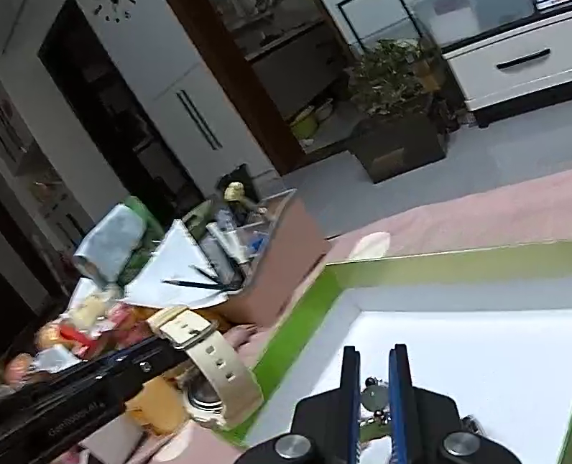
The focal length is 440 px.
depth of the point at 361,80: 1.94m.
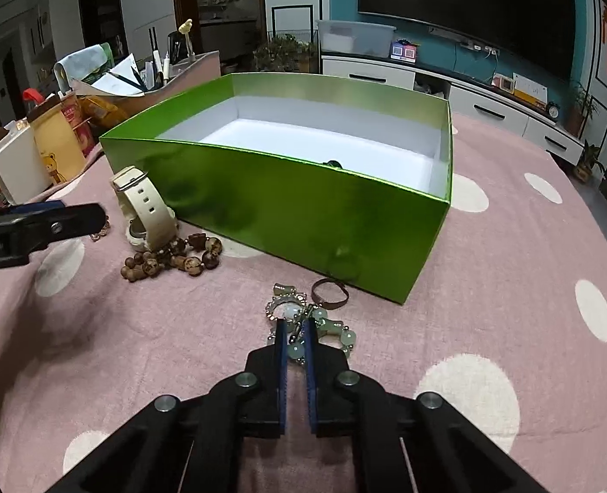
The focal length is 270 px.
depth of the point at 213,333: 0.14m.
